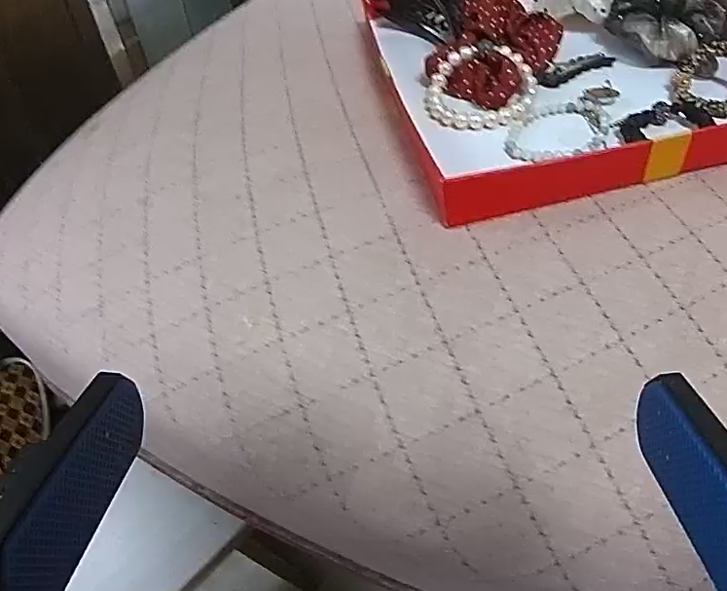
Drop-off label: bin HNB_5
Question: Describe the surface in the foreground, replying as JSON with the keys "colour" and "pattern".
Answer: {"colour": "pale pink", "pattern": "dotted lines crossing to form diamonds"}

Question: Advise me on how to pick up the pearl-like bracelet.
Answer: Grip it gently by a few beads and lift slowly so the string isn't strained or caught on its neighbours.

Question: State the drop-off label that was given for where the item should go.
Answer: The item should go to bin HNB_5.

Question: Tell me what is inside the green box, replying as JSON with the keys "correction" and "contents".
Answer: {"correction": "the box is red, not green", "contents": "beaded bracelets and hair accessories"}

Question: Is the point at (449, 216) nearer the camera than the point at (14, 135) is? Reply YES or NO.
Answer: YES

Question: Judging from the image, how far is the grey scrunchie seen at (670, 14) from the point at (213, 185)?
Answer: Roughly 33.5 centimeters in a straight line.

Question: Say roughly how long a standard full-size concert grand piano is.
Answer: A concert grand piano is typically about 2.7 metres long.

